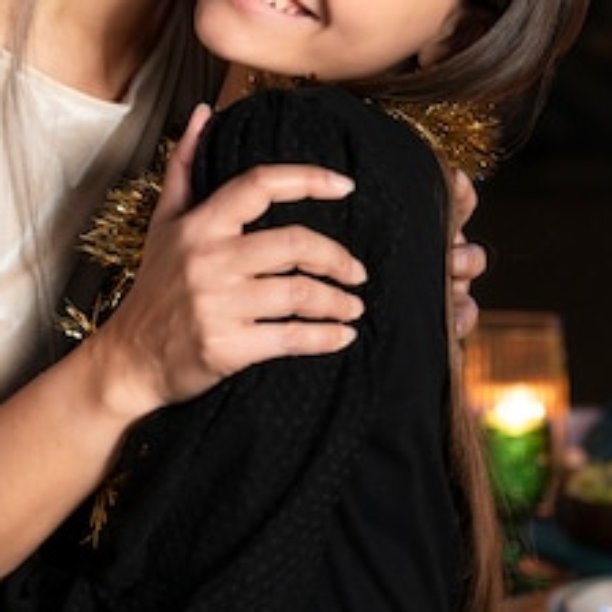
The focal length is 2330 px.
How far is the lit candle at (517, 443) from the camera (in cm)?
244.1
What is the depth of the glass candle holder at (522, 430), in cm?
249.0
